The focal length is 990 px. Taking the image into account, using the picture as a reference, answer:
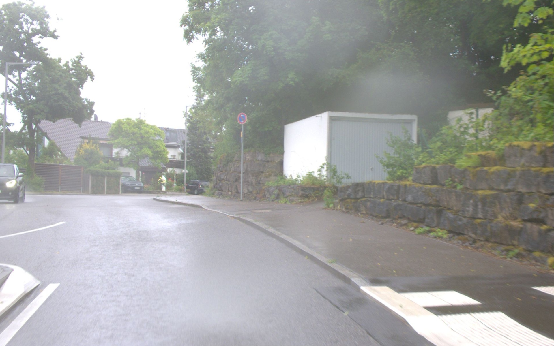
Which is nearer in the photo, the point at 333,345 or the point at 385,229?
the point at 333,345

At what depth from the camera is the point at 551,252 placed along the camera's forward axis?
12.3 meters

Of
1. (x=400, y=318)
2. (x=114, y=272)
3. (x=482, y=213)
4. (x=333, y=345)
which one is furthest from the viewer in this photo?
(x=482, y=213)

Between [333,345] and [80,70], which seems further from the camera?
[80,70]

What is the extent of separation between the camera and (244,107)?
1593 inches

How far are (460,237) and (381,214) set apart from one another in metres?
4.97

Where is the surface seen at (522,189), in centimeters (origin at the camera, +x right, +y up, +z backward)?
(348, -28, -1392)

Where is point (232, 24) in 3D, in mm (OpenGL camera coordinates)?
(-1626, 5448, -37289)

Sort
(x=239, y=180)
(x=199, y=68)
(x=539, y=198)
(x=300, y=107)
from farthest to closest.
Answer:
(x=199, y=68) > (x=239, y=180) > (x=300, y=107) > (x=539, y=198)

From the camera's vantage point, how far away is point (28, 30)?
64602mm

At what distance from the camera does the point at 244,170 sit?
39.8 meters

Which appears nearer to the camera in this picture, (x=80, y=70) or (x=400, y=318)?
(x=400, y=318)

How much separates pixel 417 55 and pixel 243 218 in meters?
16.3

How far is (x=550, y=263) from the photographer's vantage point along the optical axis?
11836 mm

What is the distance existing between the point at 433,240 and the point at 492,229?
117 centimetres

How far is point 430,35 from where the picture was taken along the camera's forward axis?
36.5 m

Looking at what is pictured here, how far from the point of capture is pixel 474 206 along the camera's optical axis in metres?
15.6

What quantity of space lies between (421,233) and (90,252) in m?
5.50

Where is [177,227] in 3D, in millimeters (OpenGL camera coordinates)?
(-1859, -1109, -18874)

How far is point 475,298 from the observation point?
954 centimetres

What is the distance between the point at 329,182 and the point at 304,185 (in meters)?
0.86

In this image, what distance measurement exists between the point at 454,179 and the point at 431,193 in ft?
3.67

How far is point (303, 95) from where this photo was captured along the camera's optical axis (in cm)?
4560
